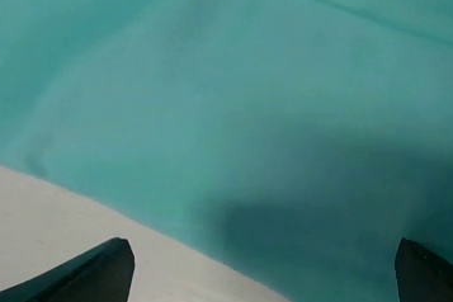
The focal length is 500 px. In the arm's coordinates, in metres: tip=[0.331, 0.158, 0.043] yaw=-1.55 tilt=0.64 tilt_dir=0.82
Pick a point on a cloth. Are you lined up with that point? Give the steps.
Cloth: at (300, 78)
Going straight down, the gripper lands at: (308, 209)
Gap right in the picture ≈ -0.004 m
Gap up in the picture ≈ 0.045 m
Picture right, in the arm's axes = (cos(yaw), sin(yaw)) = (cos(-1.55), sin(-1.55)) = (0.021, -1.000)
Picture up, in the arm's axes = (-sin(yaw), cos(yaw)) = (1.000, 0.021)
Move = gap right × picture right + gap up × picture up = -0.004 × (0.021, -1.000) + 0.045 × (1.000, 0.021) = (0.045, 0.005) m
Target = tip + move = (0.331, 0.158) + (0.045, 0.005) = (0.376, 0.163) m
Length of the move = √(0.045² + 0.005²) = 0.045 m
Lined up (within 0.02 m)? 0.045 ≥ 0.02, so no
